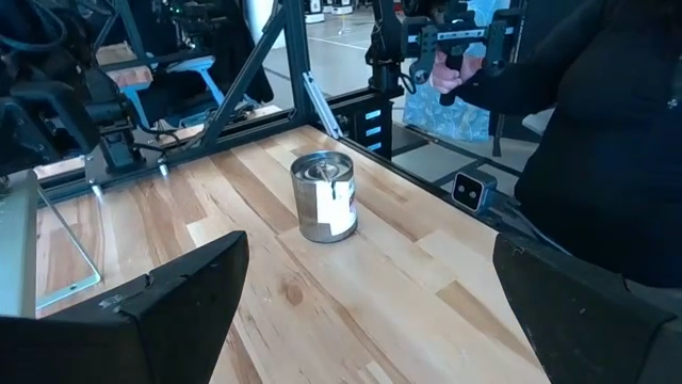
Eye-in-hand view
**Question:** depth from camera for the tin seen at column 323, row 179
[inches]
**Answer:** 15.4 in

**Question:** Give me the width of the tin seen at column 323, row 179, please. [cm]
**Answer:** 7.1 cm

